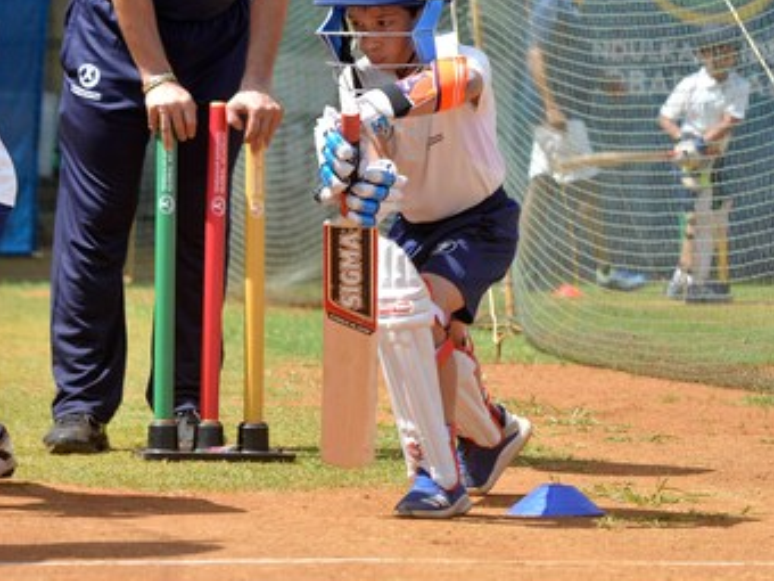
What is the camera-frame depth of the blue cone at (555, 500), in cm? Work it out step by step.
Opposite edges: (507, 512), (604, 513)
True span across the view ≈ 23.0 cm
Apparent span = √((604 - 507)² + (513 - 512)²) = 97 px
Focal length ≈ 4820 px
Depth = focal length × true span / apparent span = 4820 × 23.0 / 97 = 1142.9 cm
